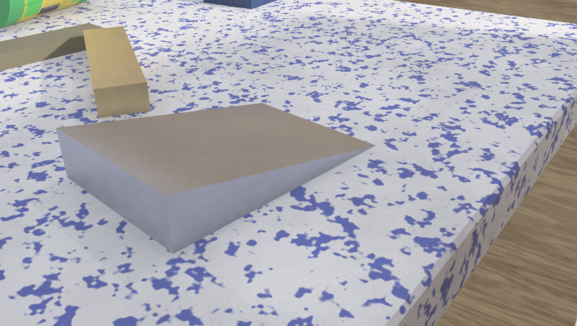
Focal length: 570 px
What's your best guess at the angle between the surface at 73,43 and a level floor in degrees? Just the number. 90
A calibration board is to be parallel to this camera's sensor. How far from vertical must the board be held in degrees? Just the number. 28
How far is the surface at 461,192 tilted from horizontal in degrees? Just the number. 0
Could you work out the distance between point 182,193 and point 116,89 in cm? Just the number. 12.6
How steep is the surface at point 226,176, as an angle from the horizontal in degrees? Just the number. 12
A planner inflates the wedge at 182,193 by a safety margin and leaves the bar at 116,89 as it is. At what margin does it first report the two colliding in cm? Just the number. 3.5
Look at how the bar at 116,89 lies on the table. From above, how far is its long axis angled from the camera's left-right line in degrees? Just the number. 70
